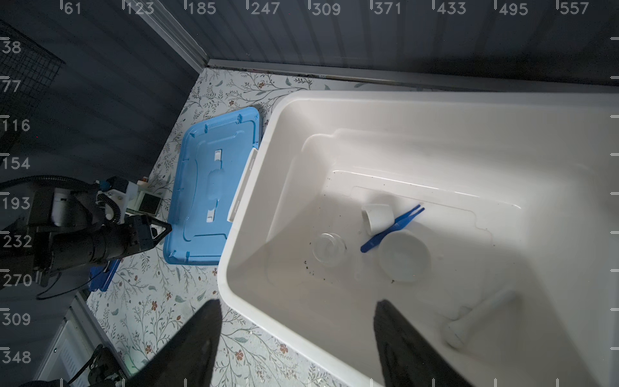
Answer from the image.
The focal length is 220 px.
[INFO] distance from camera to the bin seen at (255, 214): 25.7cm.
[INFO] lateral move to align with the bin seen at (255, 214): 4.8cm to the left.
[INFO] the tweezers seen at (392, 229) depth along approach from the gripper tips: 19.4cm.
